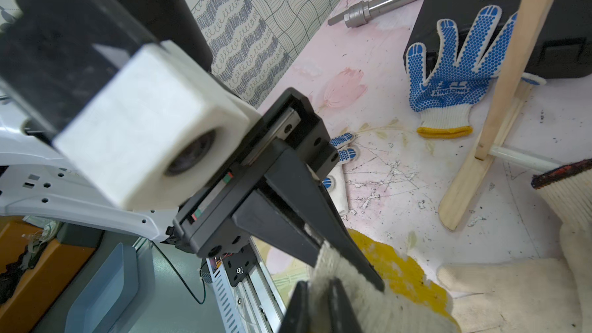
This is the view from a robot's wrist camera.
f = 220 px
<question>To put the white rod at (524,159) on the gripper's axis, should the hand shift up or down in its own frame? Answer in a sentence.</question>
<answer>In gripper coordinates, pointing straight at the white rod at (524,159) requires the gripper to move down.</answer>
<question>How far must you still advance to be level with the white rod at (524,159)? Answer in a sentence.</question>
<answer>Along where the gripper points, the separation between its tips and the white rod at (524,159) is 18.3 cm.</answer>
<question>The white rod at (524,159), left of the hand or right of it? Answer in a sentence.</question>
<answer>Compared with the jaws, the white rod at (524,159) is off to the right.</answer>
